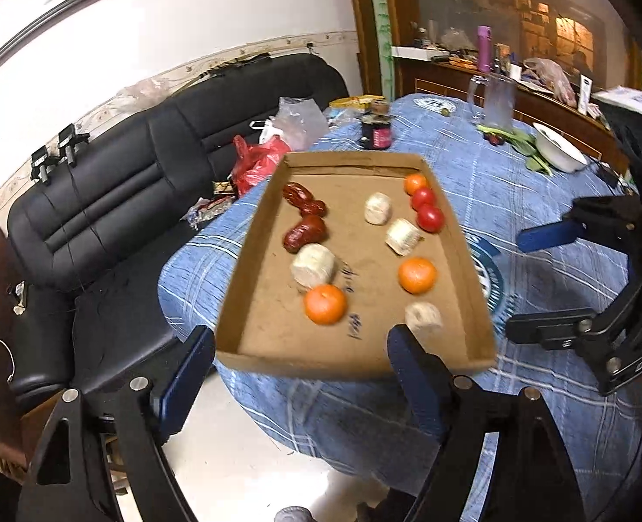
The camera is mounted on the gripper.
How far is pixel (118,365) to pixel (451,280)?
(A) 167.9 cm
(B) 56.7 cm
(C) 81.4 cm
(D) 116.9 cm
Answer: C
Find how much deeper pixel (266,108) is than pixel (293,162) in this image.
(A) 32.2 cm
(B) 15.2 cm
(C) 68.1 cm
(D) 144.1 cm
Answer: C
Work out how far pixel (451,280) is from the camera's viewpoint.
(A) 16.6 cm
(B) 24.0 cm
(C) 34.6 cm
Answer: B
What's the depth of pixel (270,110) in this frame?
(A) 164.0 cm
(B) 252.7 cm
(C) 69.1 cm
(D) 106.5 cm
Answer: D
